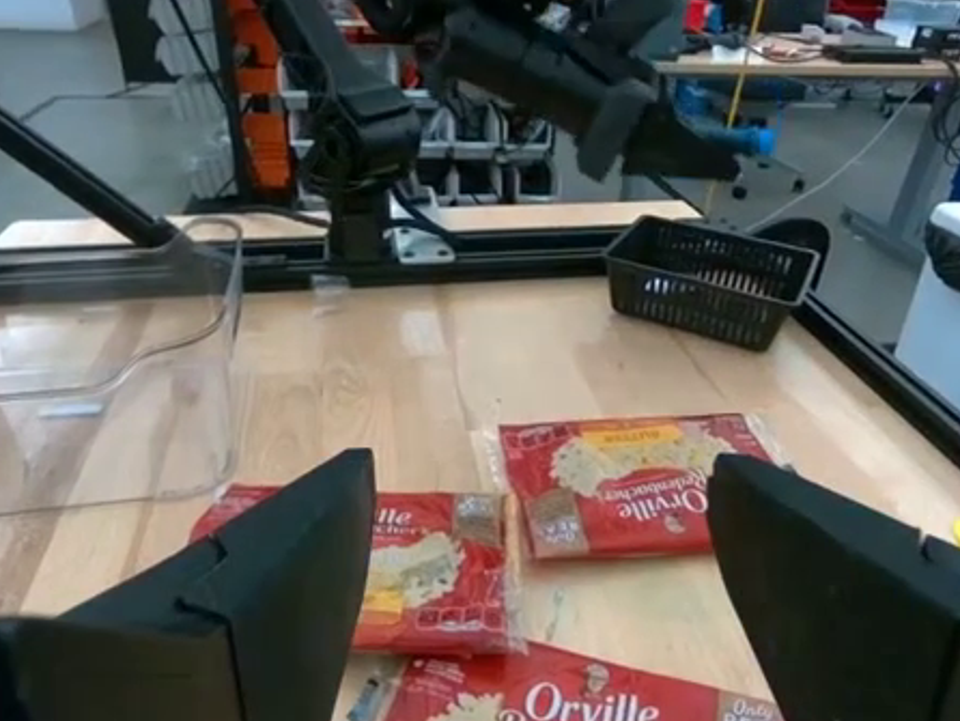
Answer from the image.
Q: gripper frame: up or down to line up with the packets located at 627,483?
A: down
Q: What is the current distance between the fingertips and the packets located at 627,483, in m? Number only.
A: 0.299
